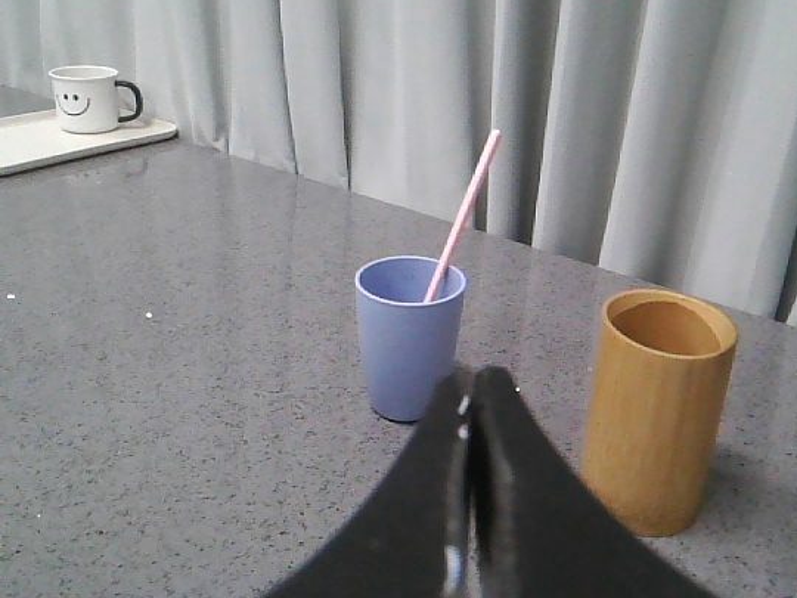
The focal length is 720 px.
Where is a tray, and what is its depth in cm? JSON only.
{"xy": [34, 142], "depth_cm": 105.9}
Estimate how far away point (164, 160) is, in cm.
104.4
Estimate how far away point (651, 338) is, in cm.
47.9
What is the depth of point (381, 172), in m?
0.952
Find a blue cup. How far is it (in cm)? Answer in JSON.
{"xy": [408, 337], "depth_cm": 49.2}
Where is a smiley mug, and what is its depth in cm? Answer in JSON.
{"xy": [83, 89], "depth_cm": 108.7}
